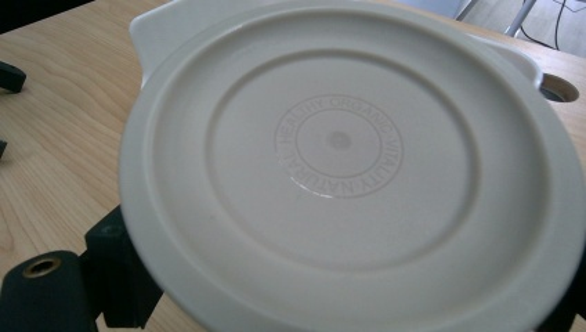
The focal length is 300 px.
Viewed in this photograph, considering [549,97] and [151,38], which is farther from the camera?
[549,97]

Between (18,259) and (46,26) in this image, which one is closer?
(18,259)

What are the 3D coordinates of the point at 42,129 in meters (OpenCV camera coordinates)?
(-0.222, -0.032, 0.264)

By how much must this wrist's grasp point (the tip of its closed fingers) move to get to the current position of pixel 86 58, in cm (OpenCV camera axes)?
(-24.0, -12.6, 22.2)

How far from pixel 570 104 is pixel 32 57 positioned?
22.31 inches

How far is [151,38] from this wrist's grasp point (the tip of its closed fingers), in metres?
0.18

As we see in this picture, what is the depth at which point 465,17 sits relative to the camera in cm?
168.7

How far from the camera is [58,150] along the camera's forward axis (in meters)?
0.25

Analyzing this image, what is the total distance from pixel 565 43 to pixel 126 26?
1.97 m

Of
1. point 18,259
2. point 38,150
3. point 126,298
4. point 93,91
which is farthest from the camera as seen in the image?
point 93,91

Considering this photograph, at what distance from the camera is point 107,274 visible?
2.50 inches

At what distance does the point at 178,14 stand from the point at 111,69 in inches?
5.81

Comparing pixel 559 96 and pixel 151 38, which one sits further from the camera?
pixel 559 96

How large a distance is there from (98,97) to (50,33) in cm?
16.3

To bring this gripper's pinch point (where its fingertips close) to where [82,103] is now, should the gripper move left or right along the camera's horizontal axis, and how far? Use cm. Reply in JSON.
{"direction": "left", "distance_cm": 21.1}

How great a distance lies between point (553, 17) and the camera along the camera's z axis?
5.357 feet

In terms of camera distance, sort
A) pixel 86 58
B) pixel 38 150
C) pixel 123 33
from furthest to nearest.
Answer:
pixel 123 33 → pixel 86 58 → pixel 38 150

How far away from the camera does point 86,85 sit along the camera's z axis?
0.30 m

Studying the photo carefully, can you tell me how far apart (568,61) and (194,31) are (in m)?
0.40

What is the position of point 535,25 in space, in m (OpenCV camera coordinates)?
(1.310, -0.754, 1.608)

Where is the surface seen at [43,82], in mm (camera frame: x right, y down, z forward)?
(-256, -86, 307)

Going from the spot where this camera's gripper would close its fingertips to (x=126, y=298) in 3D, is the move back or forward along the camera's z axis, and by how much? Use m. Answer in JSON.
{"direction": "back", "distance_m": 0.047}

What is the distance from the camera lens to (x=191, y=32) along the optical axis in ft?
0.78

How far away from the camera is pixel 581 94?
0.979 ft

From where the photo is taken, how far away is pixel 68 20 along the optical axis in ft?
1.28

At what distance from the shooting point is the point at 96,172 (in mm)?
235

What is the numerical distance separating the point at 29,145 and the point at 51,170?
0.134ft
